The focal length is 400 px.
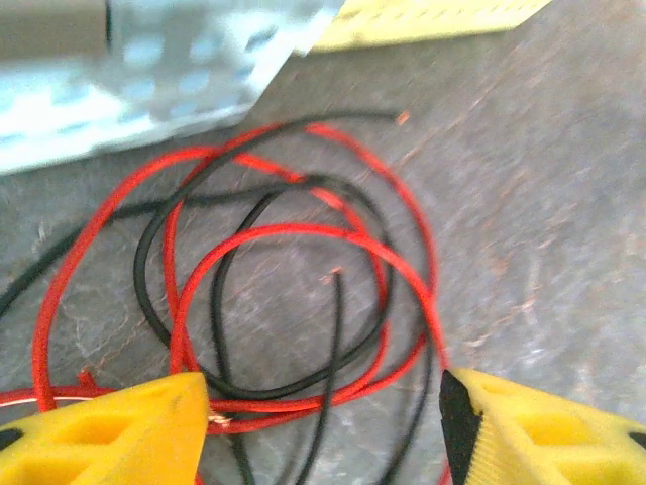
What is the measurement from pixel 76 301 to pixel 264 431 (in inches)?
2.77

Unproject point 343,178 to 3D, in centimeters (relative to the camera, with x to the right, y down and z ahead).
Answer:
(1.1, -2.7, 16.8)

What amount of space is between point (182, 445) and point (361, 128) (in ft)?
0.474

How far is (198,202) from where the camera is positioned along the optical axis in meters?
0.135

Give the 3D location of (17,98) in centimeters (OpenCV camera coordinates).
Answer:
(-6.2, -3.0, 8.1)

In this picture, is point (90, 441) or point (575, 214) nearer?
point (90, 441)

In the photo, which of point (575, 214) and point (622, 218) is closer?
point (575, 214)

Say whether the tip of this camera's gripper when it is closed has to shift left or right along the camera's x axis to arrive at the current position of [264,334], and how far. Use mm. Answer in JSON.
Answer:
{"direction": "left", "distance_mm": 19}

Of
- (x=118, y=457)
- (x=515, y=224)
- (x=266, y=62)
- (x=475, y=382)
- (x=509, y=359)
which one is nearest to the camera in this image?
(x=118, y=457)

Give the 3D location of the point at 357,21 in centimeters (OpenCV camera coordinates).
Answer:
(1.6, -9.1, 16.2)

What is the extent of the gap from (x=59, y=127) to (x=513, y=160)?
0.220 meters

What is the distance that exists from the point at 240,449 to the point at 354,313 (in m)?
0.062

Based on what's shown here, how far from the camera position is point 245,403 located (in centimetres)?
12.4

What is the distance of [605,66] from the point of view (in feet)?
1.040

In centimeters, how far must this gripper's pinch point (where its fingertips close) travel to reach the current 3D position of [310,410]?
4.5

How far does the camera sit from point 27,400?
0.101 m

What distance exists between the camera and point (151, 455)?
6.7 centimetres

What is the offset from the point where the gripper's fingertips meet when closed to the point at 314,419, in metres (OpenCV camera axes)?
(-0.002, 0.026, 0.043)

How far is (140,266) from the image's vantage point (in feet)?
0.392

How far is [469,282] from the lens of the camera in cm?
18.7

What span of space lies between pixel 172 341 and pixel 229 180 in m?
0.061

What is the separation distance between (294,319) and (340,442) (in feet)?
0.150

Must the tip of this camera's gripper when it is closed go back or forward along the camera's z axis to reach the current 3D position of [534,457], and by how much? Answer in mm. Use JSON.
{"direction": "back", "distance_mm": 37}

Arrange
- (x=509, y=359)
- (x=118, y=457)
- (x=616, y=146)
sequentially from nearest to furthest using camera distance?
(x=118, y=457) → (x=509, y=359) → (x=616, y=146)

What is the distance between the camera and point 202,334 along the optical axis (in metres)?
0.127

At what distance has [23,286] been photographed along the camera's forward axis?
0.107m

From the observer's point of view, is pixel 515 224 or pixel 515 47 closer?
pixel 515 224
